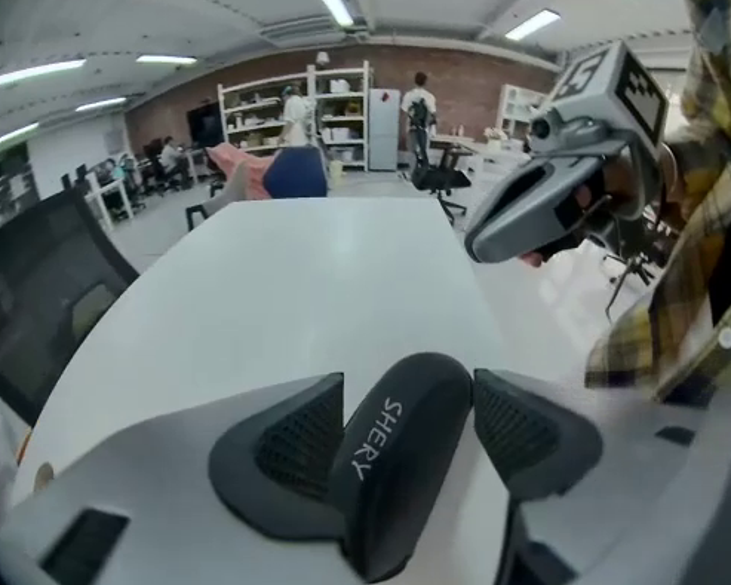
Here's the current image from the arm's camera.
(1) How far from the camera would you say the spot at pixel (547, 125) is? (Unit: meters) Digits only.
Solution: 0.107
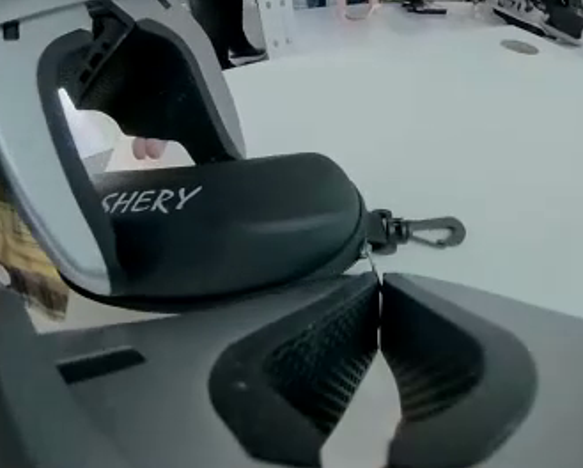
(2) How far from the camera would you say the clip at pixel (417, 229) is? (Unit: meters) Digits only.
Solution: 0.148
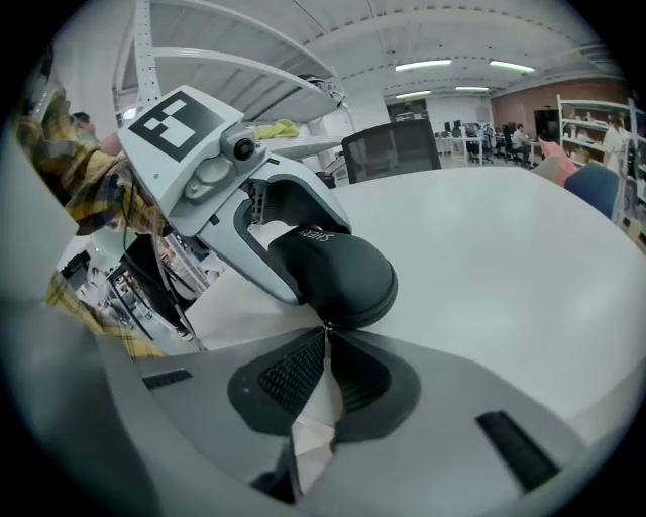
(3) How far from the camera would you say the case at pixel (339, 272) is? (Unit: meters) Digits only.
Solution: 0.109
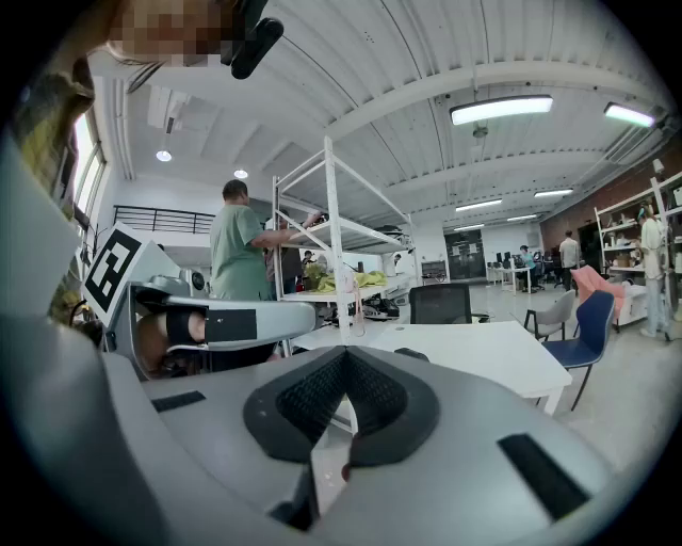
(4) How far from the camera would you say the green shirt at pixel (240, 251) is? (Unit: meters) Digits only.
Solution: 0.969
